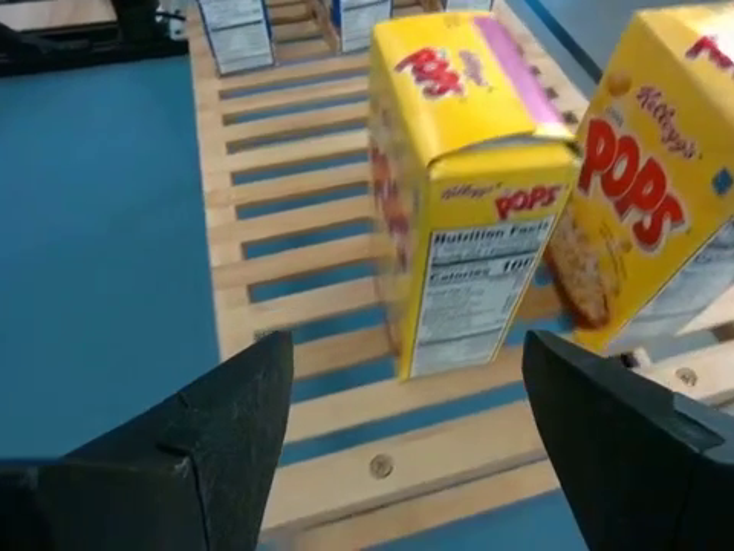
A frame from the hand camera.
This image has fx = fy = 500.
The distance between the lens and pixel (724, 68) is 5.5 in.
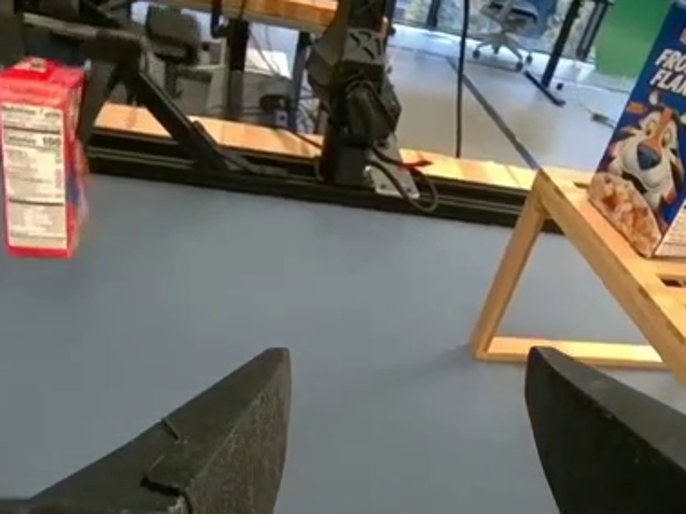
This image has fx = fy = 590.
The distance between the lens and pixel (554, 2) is 175.5 in.
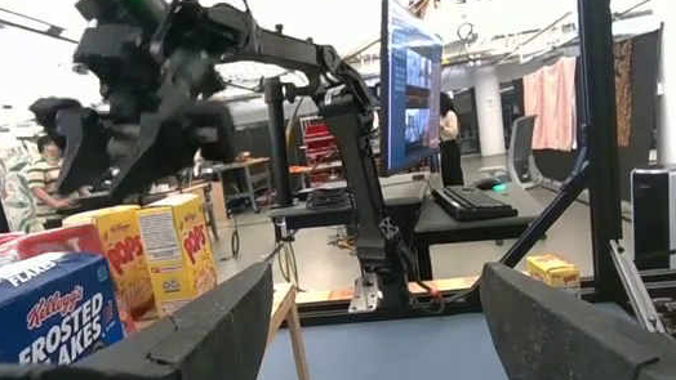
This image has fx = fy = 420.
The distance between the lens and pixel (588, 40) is 24.8 in.
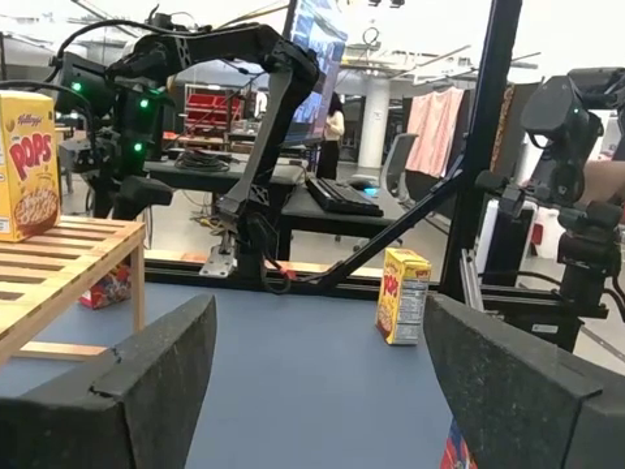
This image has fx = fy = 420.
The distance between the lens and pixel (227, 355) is 20.6 in.
